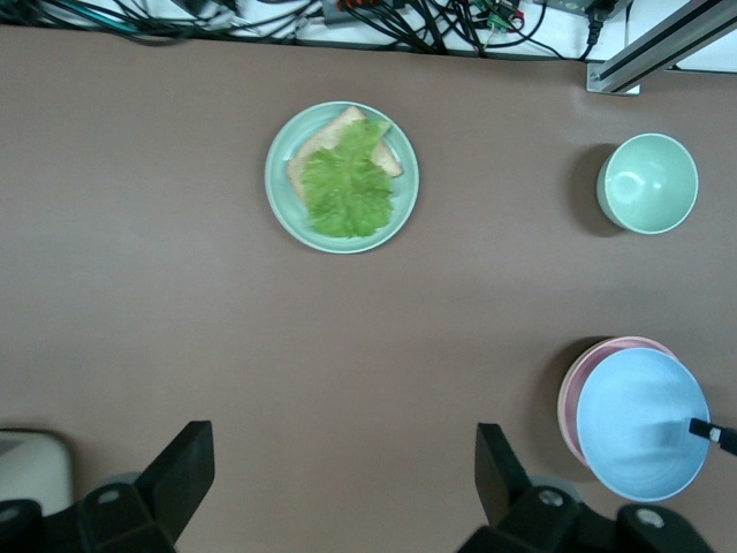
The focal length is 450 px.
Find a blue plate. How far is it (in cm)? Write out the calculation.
Location: (305, 123)
Edge pixels: (265, 177), (418, 177)
Span in pixels = 418 − 265 = 153 px
Actual span ≈ 19.9 cm
Depth = focal length × actual span / span in pixels = 450 × 19.9 / 153 = 58.5 cm
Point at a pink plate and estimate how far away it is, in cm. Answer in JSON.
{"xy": [582, 368], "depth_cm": 60.7}
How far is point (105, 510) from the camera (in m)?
0.099
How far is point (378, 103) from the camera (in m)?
0.604
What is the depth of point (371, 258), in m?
0.608
